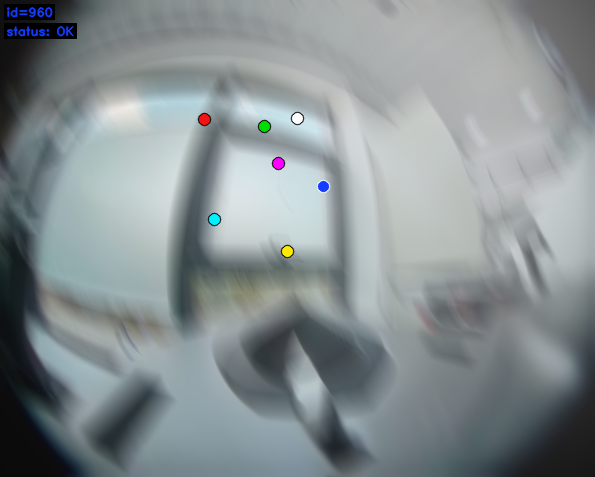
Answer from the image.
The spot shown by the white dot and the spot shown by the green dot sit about 38.1 cm from each other.
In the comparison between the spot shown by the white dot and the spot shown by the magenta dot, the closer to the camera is the spot shown by the magenta dot.
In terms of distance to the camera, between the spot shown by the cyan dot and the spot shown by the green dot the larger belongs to the spot shown by the green dot.
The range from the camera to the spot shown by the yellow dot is 82.4 cm.
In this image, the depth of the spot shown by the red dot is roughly 67.1 cm.
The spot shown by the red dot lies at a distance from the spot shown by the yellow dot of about 105.5 cm.
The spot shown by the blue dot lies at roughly 101.5 cm from the camera.
